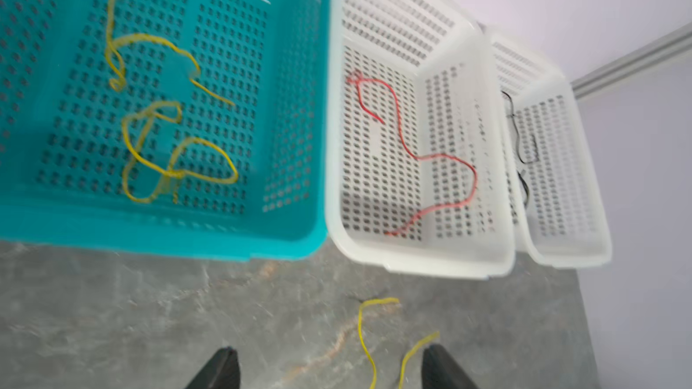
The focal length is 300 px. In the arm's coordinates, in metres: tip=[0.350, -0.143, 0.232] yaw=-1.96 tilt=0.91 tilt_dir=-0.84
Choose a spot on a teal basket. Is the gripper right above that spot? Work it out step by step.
Teal basket: pixel (13, 154)
Where the gripper would land: (207, 326)
Gap right in the image ≈ -0.156 m
Gap up in the image ≈ 0.121 m
Image right, in the arm's axes = (cos(yaw), sin(yaw)) = (cos(-1.96), sin(-1.96)) = (-0.379, -0.925)
Image up, in the arm's axes = (-sin(yaw), cos(yaw)) = (0.925, -0.379)
Move = gap right · image right + gap up · image up = -0.156 · (-0.379, -0.925) + 0.121 · (0.925, -0.379) = (0.171, 0.098) m
Target = tip + move = (0.350, -0.143) + (0.171, 0.098) = (0.521, -0.045) m
Distance to move = √(0.171² + 0.098²) = 0.197 m
Lined up (within 0.02 m)? 0.197 ≥ 0.02, so no
